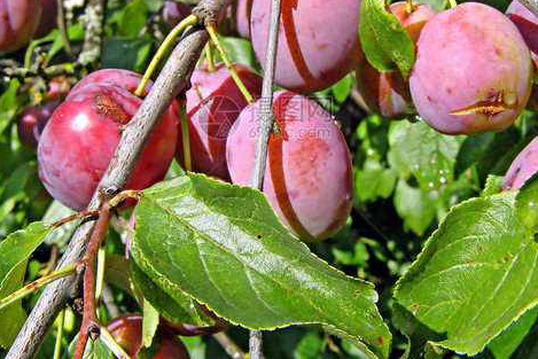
what depth is the plum stem located at (163, 51) at
No need to be exact. Spell it out.
twenty-six centimetres
Say the depth of the green leaf located at (477, 274). No need to be exact. Spell it out.
twenty-four centimetres
Which is nearer to the camera, would you say: the small green leaf located at (249, 263) or the surface at (328, 138)?
the small green leaf located at (249, 263)
